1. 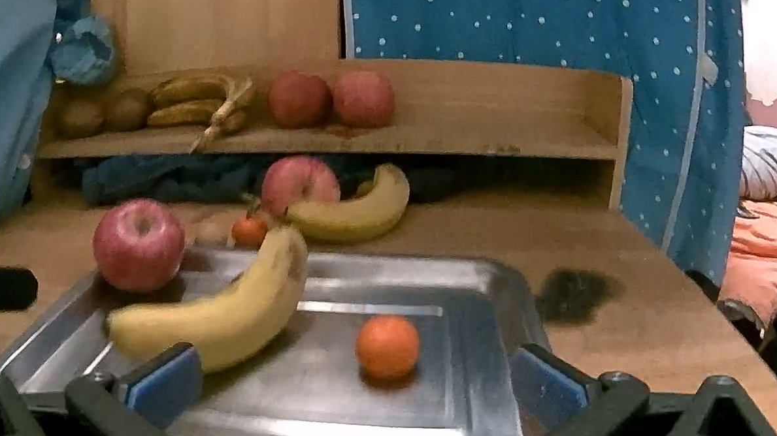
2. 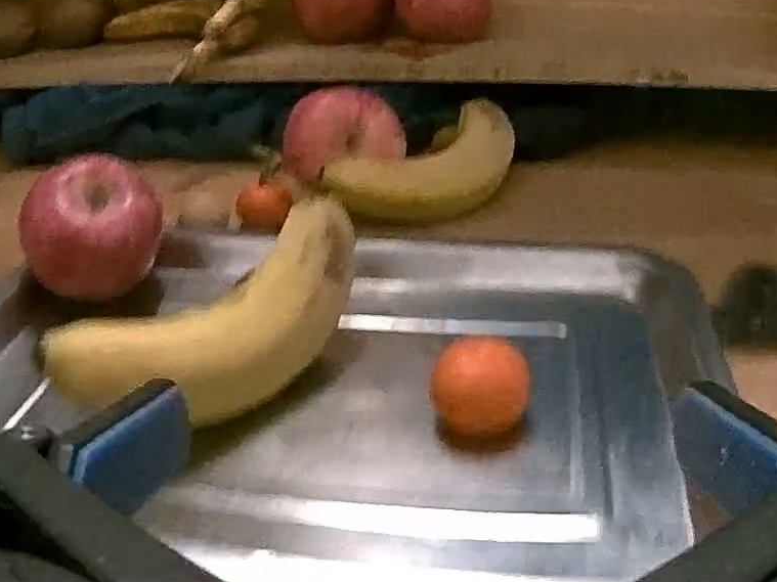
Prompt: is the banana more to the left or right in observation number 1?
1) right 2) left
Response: 2

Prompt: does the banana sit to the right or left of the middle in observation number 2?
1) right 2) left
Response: 2

